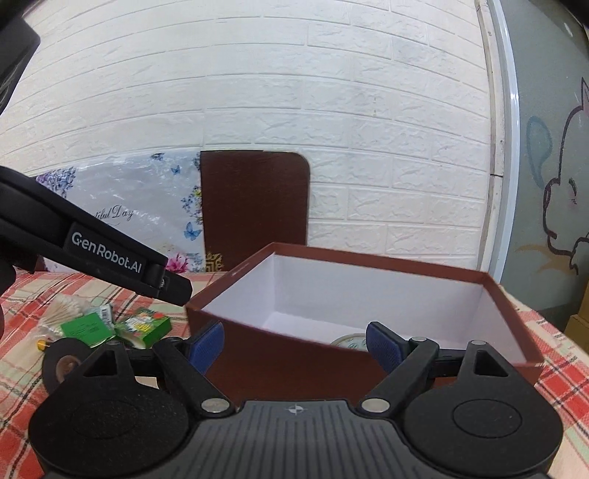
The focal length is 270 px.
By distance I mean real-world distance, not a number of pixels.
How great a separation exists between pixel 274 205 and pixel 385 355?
436 millimetres

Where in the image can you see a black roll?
(66,359)

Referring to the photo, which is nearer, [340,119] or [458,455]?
[458,455]

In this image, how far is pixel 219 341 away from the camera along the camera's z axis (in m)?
0.12

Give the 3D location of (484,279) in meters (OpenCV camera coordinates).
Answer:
(0.225, 0.024, 0.275)

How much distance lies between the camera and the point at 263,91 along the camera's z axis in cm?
45.6

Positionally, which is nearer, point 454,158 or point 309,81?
point 309,81

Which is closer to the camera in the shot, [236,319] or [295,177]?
[236,319]

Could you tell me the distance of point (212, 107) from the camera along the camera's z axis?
17.93 inches

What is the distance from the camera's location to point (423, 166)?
53.4 centimetres

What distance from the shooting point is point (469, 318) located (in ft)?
0.96

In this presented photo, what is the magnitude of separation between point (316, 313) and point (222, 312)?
0.15m

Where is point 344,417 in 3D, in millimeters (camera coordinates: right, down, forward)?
(10, 35, 53)

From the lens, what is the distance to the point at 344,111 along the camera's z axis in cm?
48.5

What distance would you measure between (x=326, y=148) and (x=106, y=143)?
1.555 feet

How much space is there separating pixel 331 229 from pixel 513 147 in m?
0.54

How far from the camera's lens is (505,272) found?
2.033 ft

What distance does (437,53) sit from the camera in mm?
446
